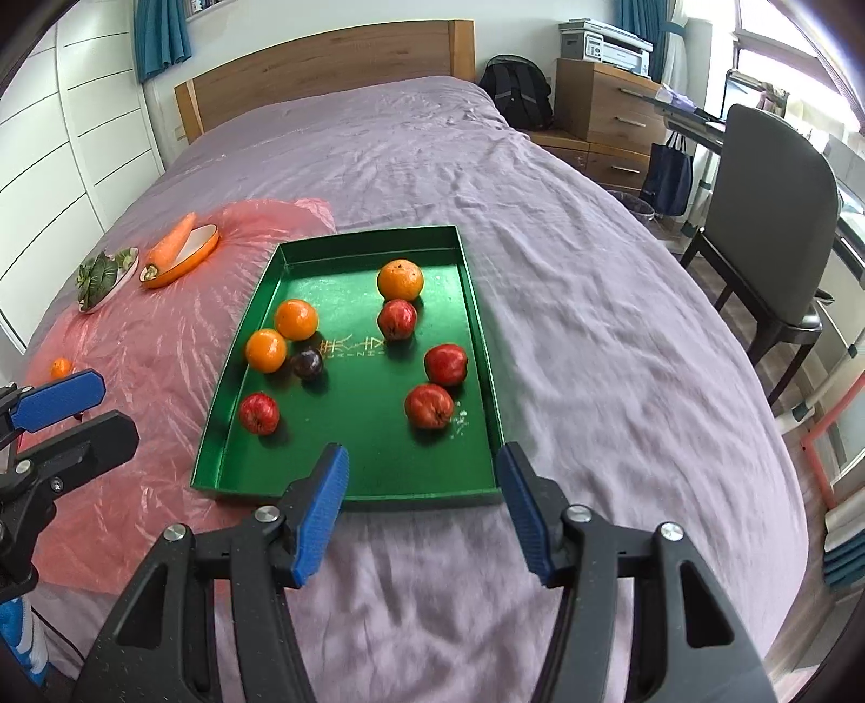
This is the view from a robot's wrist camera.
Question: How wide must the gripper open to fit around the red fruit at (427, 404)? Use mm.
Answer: 34 mm

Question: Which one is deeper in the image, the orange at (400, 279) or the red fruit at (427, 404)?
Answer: the orange

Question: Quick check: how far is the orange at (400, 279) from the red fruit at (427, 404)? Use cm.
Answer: 13.3 cm

